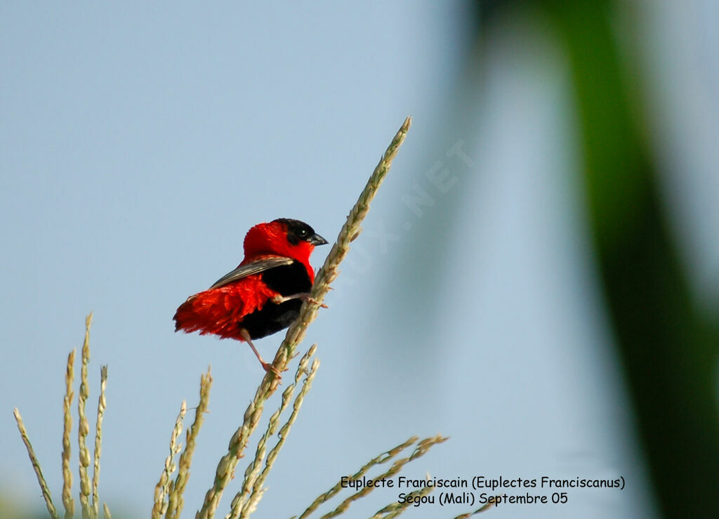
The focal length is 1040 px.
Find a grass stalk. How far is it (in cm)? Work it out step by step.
Pixel: (299, 327)
Endpoints: (201, 517), (409, 117)
Size in the image = sqrt((409 - 201)^2 + (517 - 117)^2) = 451 px
True size ≈ 26.5 cm
Depth = focal length * true size / size in the image = 1040 * 26.5 / 451 = 61.1 cm
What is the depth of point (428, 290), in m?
0.421
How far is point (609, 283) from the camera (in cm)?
40.2
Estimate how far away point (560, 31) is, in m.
0.415
